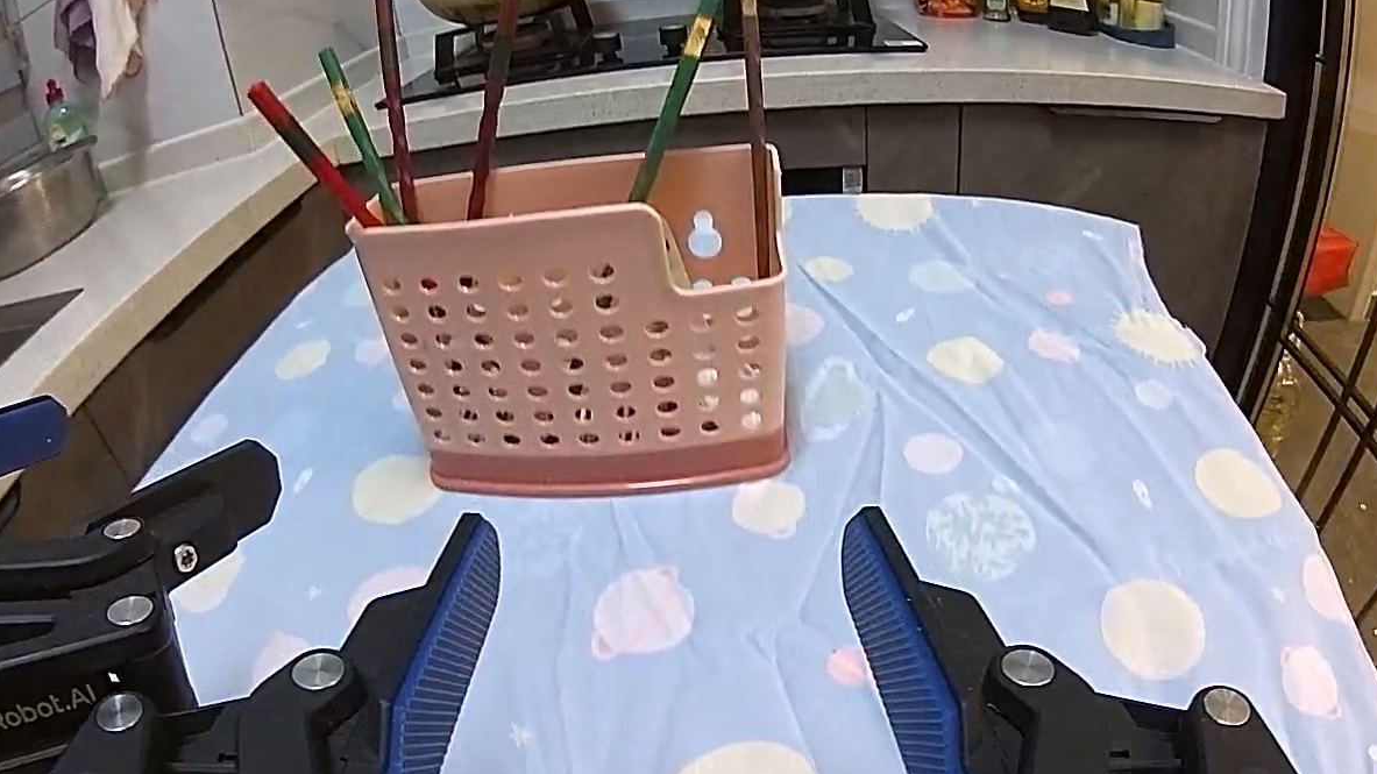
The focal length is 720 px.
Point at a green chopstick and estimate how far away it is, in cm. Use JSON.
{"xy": [326, 58], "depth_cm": 30.2}
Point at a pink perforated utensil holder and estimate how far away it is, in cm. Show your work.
Pixel: (552, 357)
Opposite edges: (389, 346), (783, 309)
Size in the image = sqrt((783 - 389)^2 + (346 - 309)^2) = 396 px
Physical size ≈ 17.6 cm
Depth = focal length * physical size / size in the image = 720 * 17.6 / 396 = 32.0 cm
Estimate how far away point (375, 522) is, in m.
0.338
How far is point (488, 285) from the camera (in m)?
0.286
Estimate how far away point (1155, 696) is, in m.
0.208
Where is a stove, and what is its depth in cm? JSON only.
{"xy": [830, 21], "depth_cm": 95.0}
